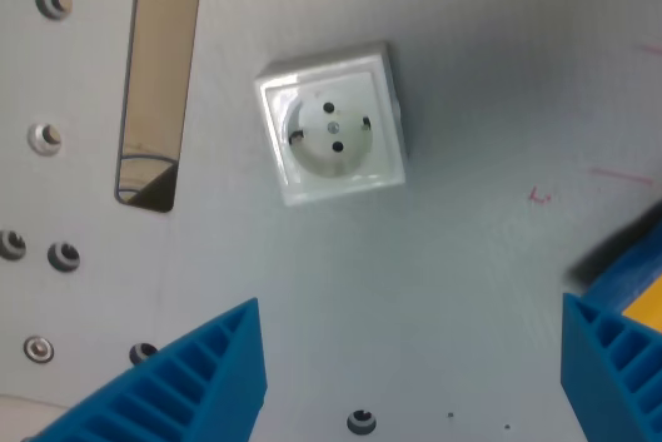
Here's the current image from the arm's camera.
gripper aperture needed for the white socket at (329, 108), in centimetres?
6.2cm
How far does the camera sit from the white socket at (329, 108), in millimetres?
367mm
